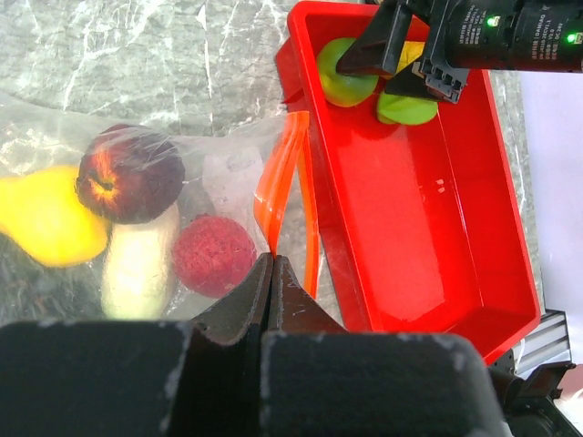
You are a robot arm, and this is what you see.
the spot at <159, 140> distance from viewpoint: 31.2 cm
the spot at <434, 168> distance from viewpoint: 51.7 cm
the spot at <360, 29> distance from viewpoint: 39.1 cm
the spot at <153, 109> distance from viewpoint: 33.5 cm
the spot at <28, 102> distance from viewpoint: 28.8 cm
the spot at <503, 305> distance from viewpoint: 52.1 cm
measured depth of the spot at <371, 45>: 33.1 cm
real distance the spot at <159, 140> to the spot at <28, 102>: 10.6 cm
